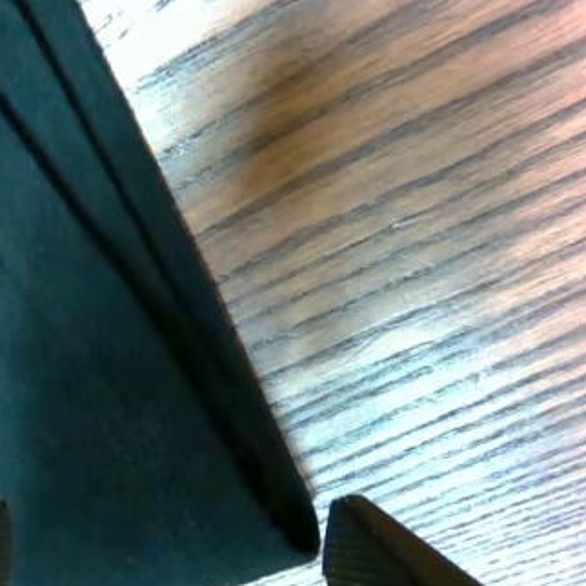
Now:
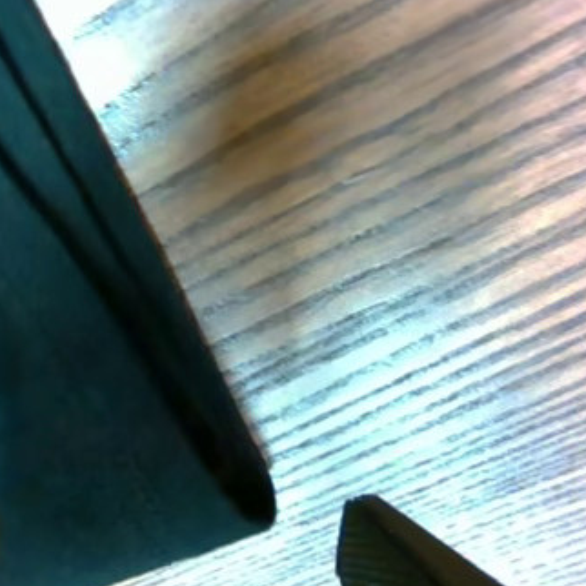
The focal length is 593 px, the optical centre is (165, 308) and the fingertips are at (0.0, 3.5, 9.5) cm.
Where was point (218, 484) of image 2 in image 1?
[267, 515]
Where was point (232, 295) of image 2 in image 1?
[281, 331]
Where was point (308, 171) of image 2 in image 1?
[359, 215]
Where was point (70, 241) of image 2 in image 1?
[129, 278]
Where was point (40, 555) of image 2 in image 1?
[89, 578]
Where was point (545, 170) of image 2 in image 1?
out of view
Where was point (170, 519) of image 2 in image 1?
[218, 547]
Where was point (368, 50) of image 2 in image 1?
[422, 101]
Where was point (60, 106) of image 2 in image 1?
[124, 151]
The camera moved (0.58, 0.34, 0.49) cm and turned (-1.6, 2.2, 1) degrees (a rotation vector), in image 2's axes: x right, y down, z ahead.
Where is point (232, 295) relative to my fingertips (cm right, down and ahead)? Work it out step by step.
Match in image 1: (281, 331)
Lens distortion: small
With the camera's turn undone = (281, 331) rotated by (1.6, -2.2, -1) degrees = (258, 313)
Parallax in x = 258 − 232 = 26 px
Pixels from centre = 258 − 165 = 93 px
Depth = (focal length × move right − pixels from centre × move ahead) ÷ parallax = (593 × 0.58 − 93 × 0.49) ÷ 26 = (343.94 − 45.57) ÷ 26 = 298.37 ÷ 26 = 11.5 cm
Right of the camera = (x − centre x) × depth ÷ focal length = (232 − 165) × 11.5 ÷ 593 = 1.3 cm
Down from the camera = (y − centre y) × depth ÷ focal length = (295 − 308) × 11.5 ÷ 593 = -0.3 cm
From the fingertips = (right, down, depth) − fingertips = (1.3, -0.3, 11.5) − (0.0, 3.5, 9.5) = (1.3, -3.8, 2.0) cm
Would the fingertips close on that exact spot? no
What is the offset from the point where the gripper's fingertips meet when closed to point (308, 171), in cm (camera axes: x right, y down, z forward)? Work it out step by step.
Match in image 1: (359, 215)
Lens distortion: small
With the camera's turn undone = (359, 215) rotated by (1.6, -2.2, -1) degrees = (333, 196)
Parallax in x = 333 − 308 = 25 px
Pixels from centre = 333 − 165 = 168 px
Depth = (focal length × move right − pixels from centre × move ahead) ÷ parallax = (593 × 0.58 − 168 × 0.49) ÷ 25 = (343.94 − 82.32) ÷ 25 = 261.62 ÷ 25 = 10.5 cm
Right of the camera = (x − centre x) × depth ÷ focal length = (308 − 165) × 10.5 ÷ 593 = 2.5 cm
Down from the camera = (y − centre y) × depth ÷ focal length = (171 − 308) × 10.5 ÷ 593 = -2.4 cm
From the fingertips = (right, down, depth) − fingertips = (2.5, -2.4, 10.5) − (0.0, 3.5, 9.5) = (2.5, -5.9, 1.0) cm
Would the fingertips close on that exact spot? no
